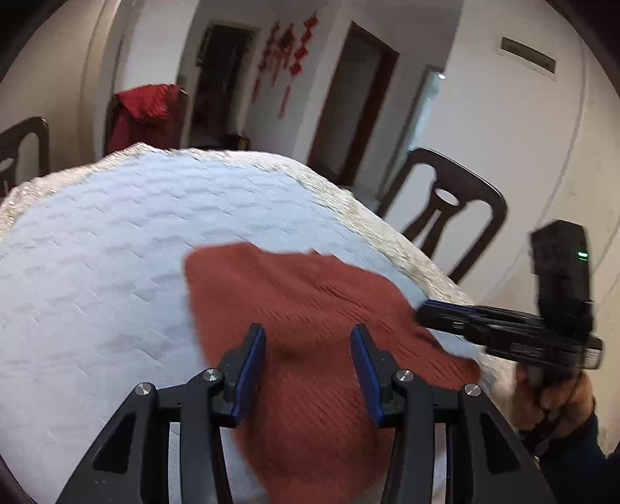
The red garment at (147, 113) and the rust-red knit sweater at (310, 295) sit about 972 mm from each other.
Along the optical axis, the spot at (357, 203) lies beyond the rust-red knit sweater at (310, 295) by 301 mm.
Out of the spot at (379, 126) and the red garment at (147, 113), the one further from the camera is the spot at (379, 126).
